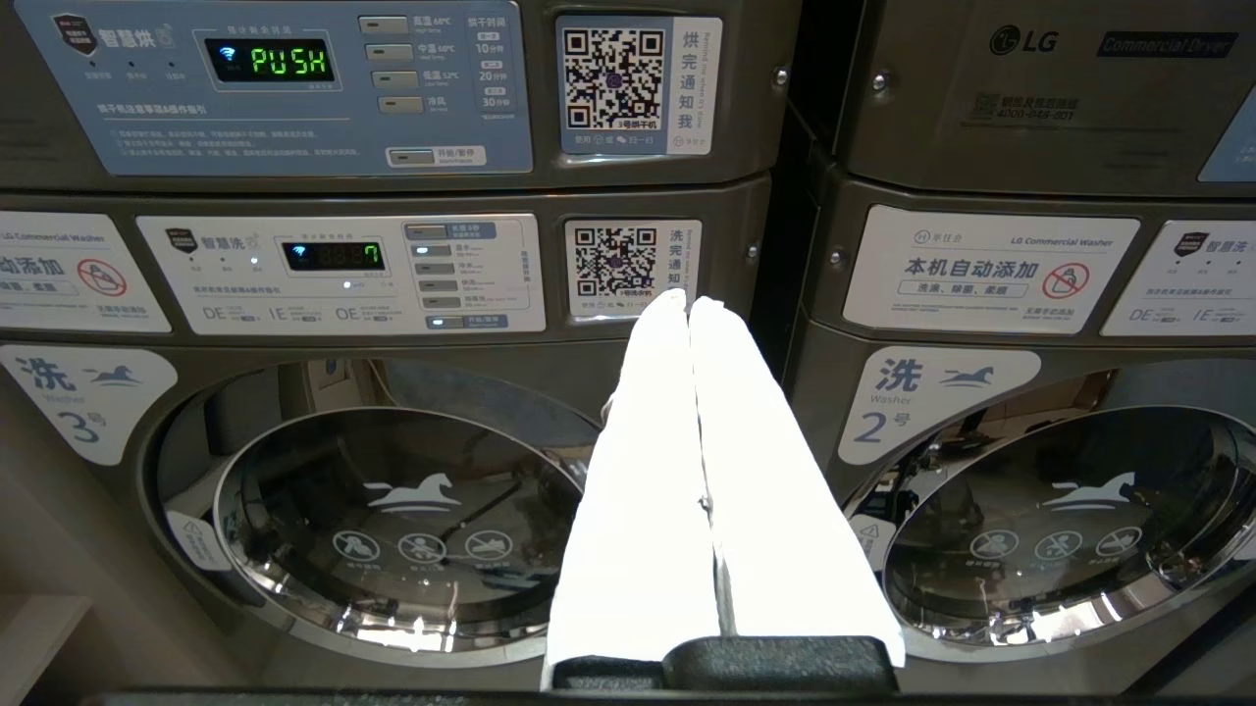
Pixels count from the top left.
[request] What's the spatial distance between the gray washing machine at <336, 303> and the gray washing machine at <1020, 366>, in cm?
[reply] 56.3 cm
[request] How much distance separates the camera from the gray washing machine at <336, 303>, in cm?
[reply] 49.5 cm
